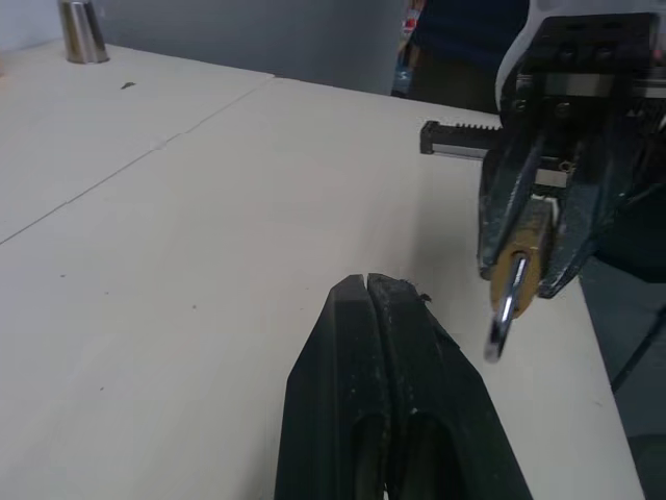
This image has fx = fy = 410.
Q1. Who's farther from the camera here, the point at (x=486, y=256) or the point at (x=387, y=401)?
A1. Probably the point at (x=486, y=256).

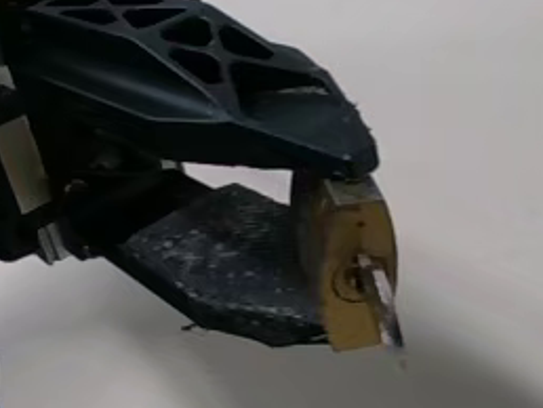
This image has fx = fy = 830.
Q2. Who's farther from the camera here, the point at (x=245, y=133) or the point at (x=470, y=381)?
A2. Probably the point at (x=470, y=381).

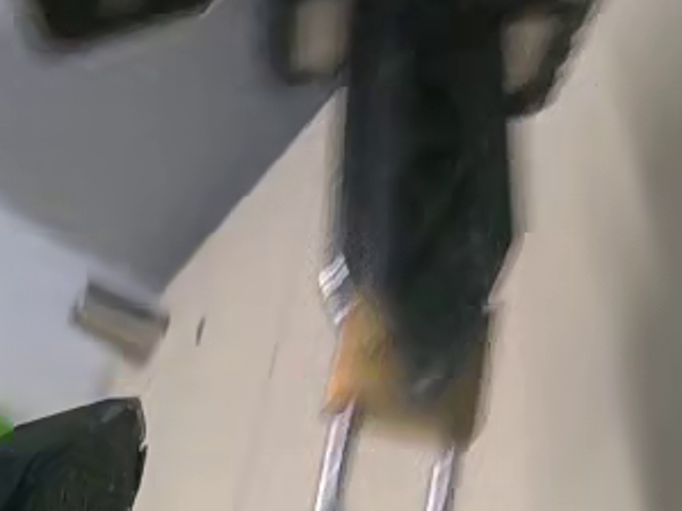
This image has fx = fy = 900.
Q3. Who's farther from the camera here, the point at (x=457, y=65) or the point at (x=53, y=425)?
A3. Probably the point at (x=457, y=65).

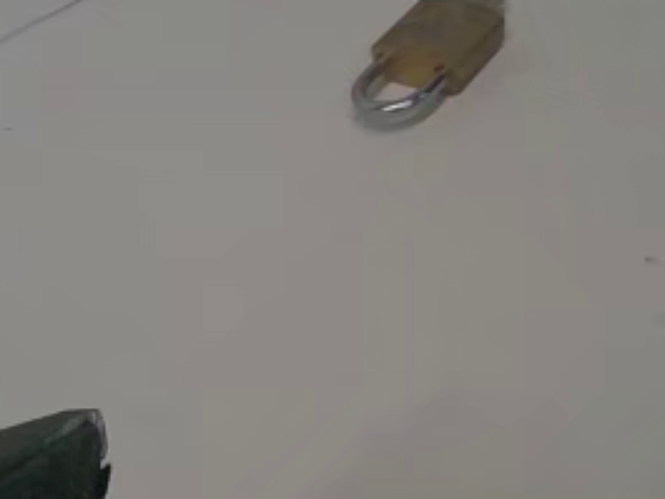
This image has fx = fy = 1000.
Q4. Who's farther from the camera here, the point at (x=357, y=475) or the point at (x=508, y=99)?
A4. Probably the point at (x=508, y=99).

